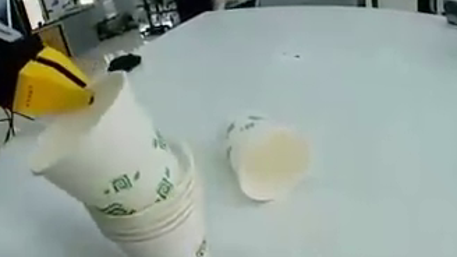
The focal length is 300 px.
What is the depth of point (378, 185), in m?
0.253
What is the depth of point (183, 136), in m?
0.403
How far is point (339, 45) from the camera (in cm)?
57.8
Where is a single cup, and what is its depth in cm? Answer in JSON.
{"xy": [264, 157], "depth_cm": 26.3}
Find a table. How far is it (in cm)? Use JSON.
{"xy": [422, 98], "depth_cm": 35.2}
